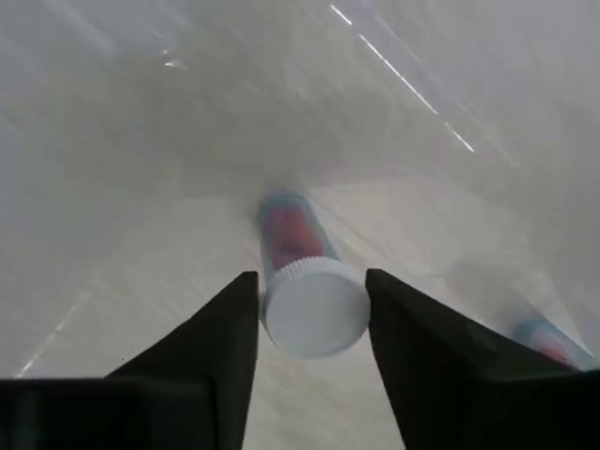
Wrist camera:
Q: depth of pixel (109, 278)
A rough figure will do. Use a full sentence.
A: The photo places pixel (109, 278) at a depth of 16 centimetres.
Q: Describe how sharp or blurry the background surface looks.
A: The background surface looks soft and blurry.
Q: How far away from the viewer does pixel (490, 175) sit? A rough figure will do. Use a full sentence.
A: The z-distance from the camera to pixel (490, 175) is 16 centimetres.
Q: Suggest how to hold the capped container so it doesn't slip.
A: Grip the ridged cap firmly from both sides.
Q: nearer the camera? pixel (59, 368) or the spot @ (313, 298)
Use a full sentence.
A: The nearer to the camera, of pixel (59, 368) and the spot @ (313, 298), is the spot @ (313, 298).
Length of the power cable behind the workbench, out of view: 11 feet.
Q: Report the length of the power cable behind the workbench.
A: The power cable is 11 feet long.
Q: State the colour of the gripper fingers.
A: The gripper fingers are black.
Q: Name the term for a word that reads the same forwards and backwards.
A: A palindrome
